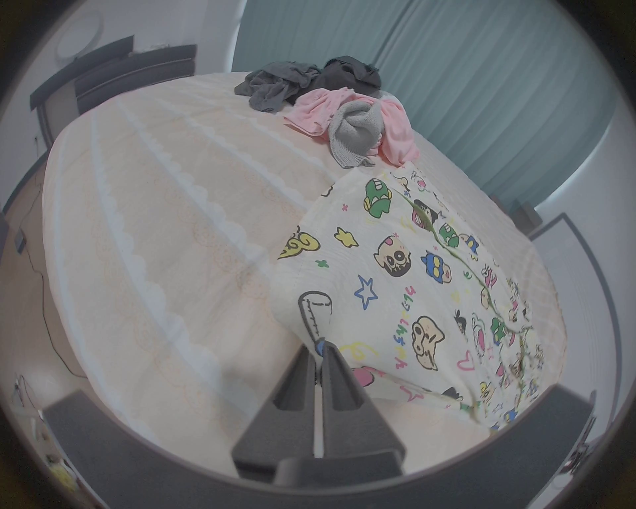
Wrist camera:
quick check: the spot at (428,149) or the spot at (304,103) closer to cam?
spot at (304,103)
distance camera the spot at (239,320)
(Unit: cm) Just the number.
10.2
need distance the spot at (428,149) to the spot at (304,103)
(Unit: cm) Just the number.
70.9
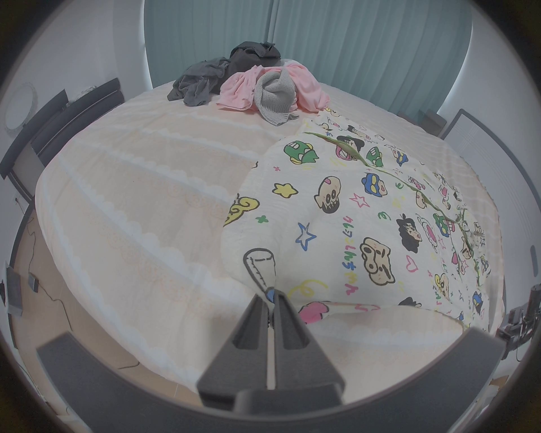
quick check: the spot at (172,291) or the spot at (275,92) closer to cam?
spot at (172,291)
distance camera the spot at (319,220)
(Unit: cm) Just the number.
13.0
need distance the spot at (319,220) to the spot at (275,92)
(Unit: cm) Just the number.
28.3
